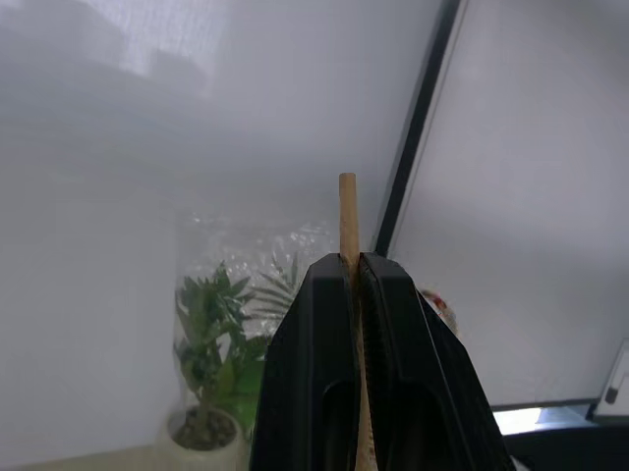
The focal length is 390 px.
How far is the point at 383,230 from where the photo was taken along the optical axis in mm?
672

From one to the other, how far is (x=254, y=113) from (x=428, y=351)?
485mm

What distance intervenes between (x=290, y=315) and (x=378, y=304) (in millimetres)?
17

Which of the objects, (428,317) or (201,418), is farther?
(201,418)

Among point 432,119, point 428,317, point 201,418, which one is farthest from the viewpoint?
point 432,119

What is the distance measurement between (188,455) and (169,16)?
19.37 inches

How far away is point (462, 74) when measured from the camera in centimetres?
67.1

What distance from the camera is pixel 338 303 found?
0.072m

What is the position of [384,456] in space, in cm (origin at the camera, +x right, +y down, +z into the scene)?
(1.3, 3.9, 6.8)

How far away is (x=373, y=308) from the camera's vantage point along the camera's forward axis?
0.074 metres

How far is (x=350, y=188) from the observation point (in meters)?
0.107

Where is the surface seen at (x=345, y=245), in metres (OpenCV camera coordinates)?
(0.008, 0.002, 0.099)

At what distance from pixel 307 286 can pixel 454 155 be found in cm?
70.9

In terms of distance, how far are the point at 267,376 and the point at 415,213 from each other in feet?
2.231

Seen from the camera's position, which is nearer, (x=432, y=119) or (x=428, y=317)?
(x=428, y=317)

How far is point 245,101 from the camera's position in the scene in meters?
0.494

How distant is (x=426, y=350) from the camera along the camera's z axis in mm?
64

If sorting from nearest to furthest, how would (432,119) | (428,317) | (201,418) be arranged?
(428,317) < (201,418) < (432,119)

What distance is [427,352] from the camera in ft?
0.208

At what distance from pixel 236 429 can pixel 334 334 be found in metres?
0.465

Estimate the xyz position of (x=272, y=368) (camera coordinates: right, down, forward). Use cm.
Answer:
(-0.7, 2.2, 6.6)

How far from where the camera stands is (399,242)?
27.98 inches

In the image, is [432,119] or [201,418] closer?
[201,418]
